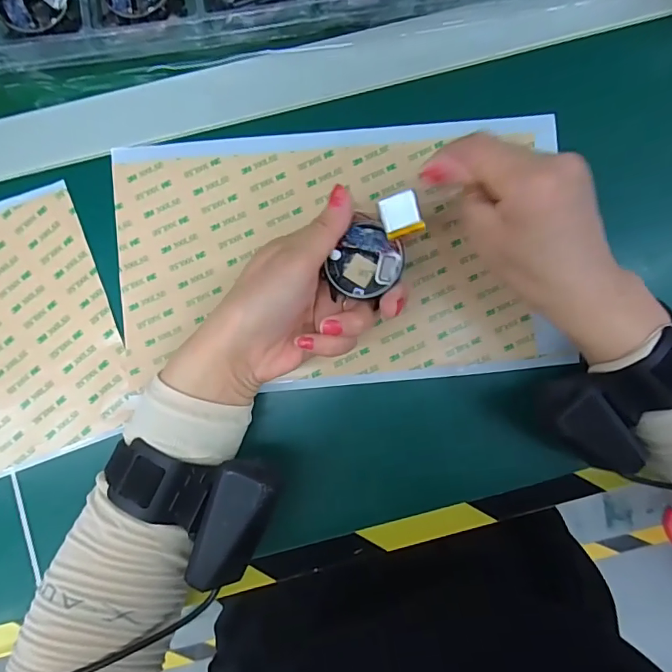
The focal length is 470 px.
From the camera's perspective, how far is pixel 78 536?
0.814 ft

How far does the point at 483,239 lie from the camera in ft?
0.794

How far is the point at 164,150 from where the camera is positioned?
0.311 m

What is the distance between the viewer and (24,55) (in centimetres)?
29.5

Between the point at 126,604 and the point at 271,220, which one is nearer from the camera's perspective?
the point at 126,604

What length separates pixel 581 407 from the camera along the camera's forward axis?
25.4 cm

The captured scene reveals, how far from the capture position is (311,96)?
0.312 meters

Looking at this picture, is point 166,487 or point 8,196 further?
point 8,196

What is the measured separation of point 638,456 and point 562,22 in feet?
0.944

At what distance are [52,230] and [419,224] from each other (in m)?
0.239

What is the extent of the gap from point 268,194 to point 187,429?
6.40 inches

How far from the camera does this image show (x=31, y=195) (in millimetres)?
307

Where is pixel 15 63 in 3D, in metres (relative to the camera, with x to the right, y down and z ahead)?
(-0.205, -0.174, 0.298)

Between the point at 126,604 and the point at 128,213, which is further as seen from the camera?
the point at 128,213

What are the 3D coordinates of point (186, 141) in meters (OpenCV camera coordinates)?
(-0.100, -0.131, 0.313)

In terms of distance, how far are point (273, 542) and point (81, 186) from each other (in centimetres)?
26.5

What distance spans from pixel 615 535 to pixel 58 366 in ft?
3.894

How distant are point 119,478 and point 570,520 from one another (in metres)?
1.159

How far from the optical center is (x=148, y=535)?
0.247m

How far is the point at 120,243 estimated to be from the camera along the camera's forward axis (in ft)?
1.014

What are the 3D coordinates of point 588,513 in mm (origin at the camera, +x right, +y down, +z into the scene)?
(591, 417, 1090)
